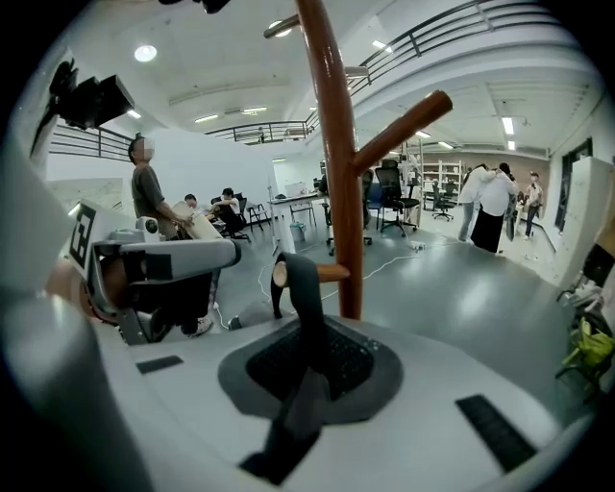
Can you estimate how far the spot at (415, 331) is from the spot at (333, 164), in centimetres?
about 115.4 centimetres
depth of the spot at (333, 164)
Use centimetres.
about 14.5 centimetres
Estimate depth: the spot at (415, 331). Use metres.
about 0.771 metres
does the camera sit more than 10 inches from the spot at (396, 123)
nope
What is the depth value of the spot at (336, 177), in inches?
about 5.8 inches
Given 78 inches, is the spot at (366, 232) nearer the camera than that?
nope
